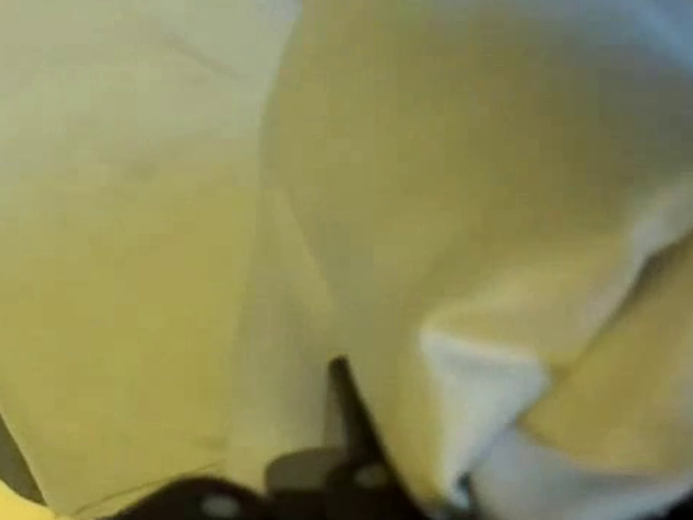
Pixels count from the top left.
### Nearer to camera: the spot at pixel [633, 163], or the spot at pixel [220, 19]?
The spot at pixel [633, 163].

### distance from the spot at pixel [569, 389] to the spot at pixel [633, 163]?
2.6 centimetres.

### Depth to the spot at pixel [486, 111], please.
14.1 centimetres.

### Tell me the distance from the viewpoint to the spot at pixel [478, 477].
12.6 centimetres.

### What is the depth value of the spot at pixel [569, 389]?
12.6 centimetres.

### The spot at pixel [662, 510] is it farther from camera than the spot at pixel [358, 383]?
No.

